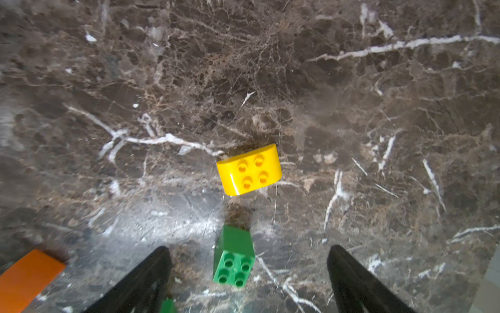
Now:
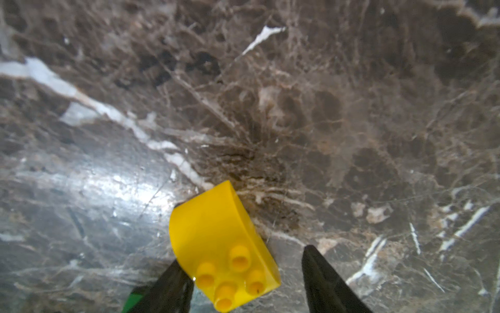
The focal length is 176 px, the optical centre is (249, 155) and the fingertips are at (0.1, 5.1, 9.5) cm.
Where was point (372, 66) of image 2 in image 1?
[297, 91]
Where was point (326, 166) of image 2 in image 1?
[292, 141]
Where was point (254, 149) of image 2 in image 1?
[257, 143]
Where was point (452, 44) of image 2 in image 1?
[329, 71]
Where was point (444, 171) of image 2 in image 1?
[357, 125]
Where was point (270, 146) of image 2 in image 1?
[263, 139]
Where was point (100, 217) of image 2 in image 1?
[197, 194]
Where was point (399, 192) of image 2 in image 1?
[337, 143]
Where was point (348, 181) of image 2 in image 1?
[307, 145]
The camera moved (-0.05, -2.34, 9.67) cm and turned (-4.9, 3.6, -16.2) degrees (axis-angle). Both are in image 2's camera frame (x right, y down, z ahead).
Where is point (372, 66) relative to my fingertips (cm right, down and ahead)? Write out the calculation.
Same point in image 1: (297, 91)
Lens distortion: small
With the camera's turn undone = (297, 91) rotated by (4.9, -3.6, 16.2) degrees = (305, 90)
Disparity in x = 305 - 372 = -67 px
Pixels from centre = 305 - 249 = 56 px
Depth = (focal length * move right - pixels from centre * move ahead) / disparity = (176 * (-0.05) - 56 * 9.67) / (-67) = (-8.8 - 541.52) / (-67) = -550.32 / (-67) = 8.2 cm
Right of the camera ~ 5.8 cm
Down from the camera ~ -3.9 cm
From the fingertips = (right, down, depth) - fingertips = (5.8, -3.9, 8.2) - (0.1, 5.1, 9.5) = (5.7, -9.0, -1.3) cm
Between the fingers? no
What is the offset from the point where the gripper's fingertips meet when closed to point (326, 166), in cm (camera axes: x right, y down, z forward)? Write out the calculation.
Same point in image 1: (292, 141)
Lens distortion: small
With the camera's turn undone = (292, 141) rotated by (4.9, -3.6, 16.2) degrees = (285, 137)
Disparity in x = 285 - 326 = -41 px
Pixels from centre = 285 - 249 = 36 px
Depth = (focal length * move right - pixels from centre * move ahead) / disparity = (176 * (-0.05) - 36 * 9.67) / (-41) = (-8.8 - 348.12) / (-41) = -356.92 / (-41) = 8.7 cm
Right of the camera = (x - centre x) * depth / focal length = (326 - 249) * 8.7 / 176 = 3.8 cm
Down from the camera = (y - centre y) * depth / focal length = (166 - 155) * 8.7 / 176 = 0.5 cm
From the fingertips = (right, down, depth) - fingertips = (3.8, 0.5, 8.7) - (0.1, 5.1, 9.5) = (3.7, -4.6, -0.8) cm
Between the fingers? no
